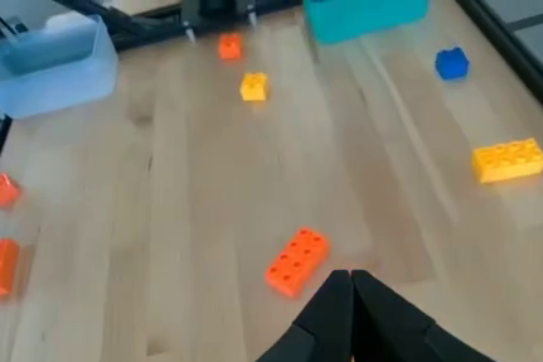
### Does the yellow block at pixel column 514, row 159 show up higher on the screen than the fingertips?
Yes.

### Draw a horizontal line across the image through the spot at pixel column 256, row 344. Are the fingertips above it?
Yes.

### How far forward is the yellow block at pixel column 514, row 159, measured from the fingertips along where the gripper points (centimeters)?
Roughly 32.4 cm.

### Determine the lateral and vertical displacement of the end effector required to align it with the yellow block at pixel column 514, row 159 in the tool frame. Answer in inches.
Go 8.3 in right and 1.1 in down.

